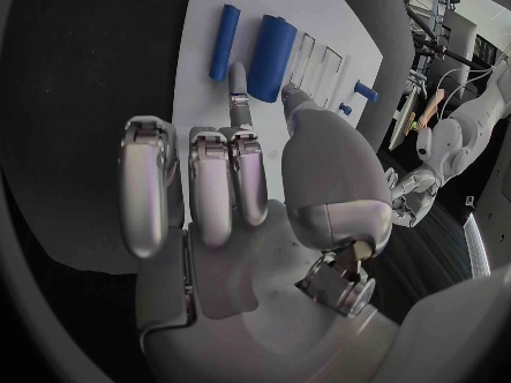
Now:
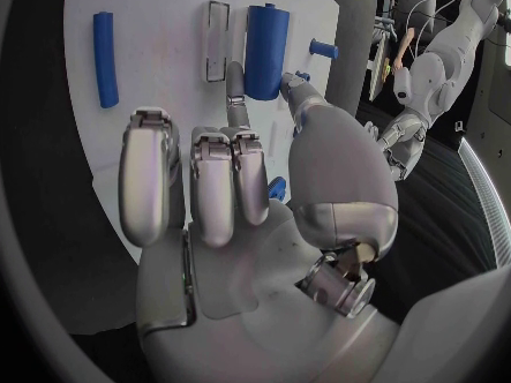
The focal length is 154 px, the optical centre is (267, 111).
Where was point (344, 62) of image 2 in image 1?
[376, 106]
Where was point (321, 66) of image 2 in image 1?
[358, 104]
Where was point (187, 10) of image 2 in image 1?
hidden
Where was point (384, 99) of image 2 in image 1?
[404, 154]
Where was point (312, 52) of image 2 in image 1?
[355, 91]
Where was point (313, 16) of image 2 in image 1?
[361, 61]
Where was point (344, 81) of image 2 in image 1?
[372, 122]
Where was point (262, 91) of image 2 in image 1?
moved
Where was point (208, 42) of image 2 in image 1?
[293, 60]
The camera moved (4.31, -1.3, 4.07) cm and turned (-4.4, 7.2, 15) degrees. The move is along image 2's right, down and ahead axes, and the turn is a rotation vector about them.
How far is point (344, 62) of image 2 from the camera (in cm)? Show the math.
Same point in image 1: (376, 106)
Lens distortion: too large to triangulate
Depth ≈ 37.5 cm
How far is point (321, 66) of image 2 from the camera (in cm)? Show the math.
Same point in image 1: (358, 104)
Lens distortion: too large to triangulate
Depth ≈ 27.3 cm
